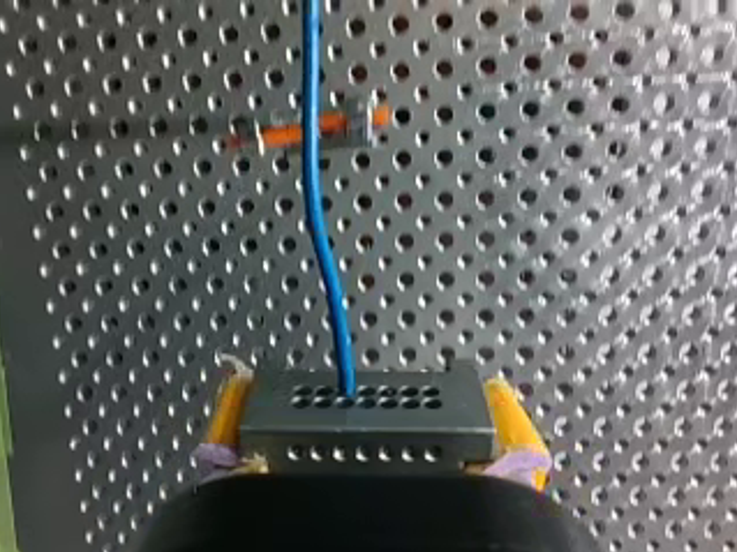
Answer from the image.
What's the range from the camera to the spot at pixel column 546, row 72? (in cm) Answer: I'd say 31.9cm.
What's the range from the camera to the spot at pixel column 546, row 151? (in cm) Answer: I'd say 32.7cm.
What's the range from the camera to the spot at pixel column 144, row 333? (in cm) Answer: I'd say 36.5cm.
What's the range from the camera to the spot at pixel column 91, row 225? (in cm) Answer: I'd say 35.4cm.
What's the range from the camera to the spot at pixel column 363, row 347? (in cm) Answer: I'd say 35.7cm.
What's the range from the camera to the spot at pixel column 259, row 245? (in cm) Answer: I'd say 34.8cm.
